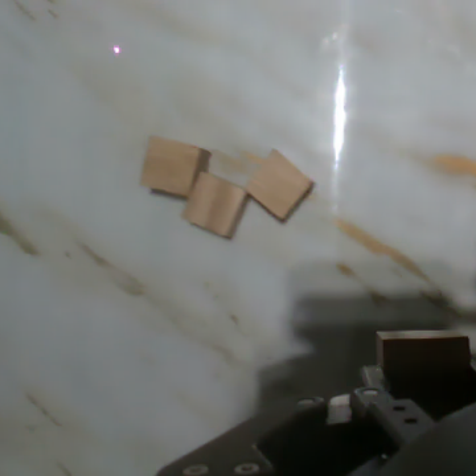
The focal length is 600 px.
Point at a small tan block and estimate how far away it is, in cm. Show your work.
Position in the image: (216, 204)
Edges: (190, 194), (241, 215)
Size in pixels = √((241 - 190)² + (215 - 194)²) = 55 px
True size ≈ 3.2 cm
Depth = focal length × true size / size in pixels = 600 × 3.2 / 55 = 34.9 cm
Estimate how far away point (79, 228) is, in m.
0.38
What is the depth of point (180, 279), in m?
0.38
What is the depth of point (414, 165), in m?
0.37
